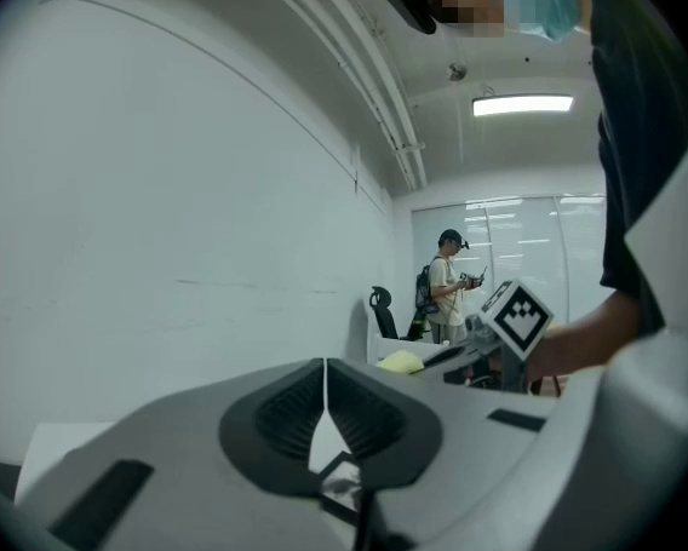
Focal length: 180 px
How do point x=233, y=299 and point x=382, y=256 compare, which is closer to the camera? Point x=233, y=299
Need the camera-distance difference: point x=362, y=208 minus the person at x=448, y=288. About 0.26 meters
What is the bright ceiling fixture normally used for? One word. Lighting
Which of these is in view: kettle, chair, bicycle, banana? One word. Chair
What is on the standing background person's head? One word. Cap
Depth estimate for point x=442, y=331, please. About 1.69 meters
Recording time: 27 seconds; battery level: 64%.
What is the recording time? 27 seconds
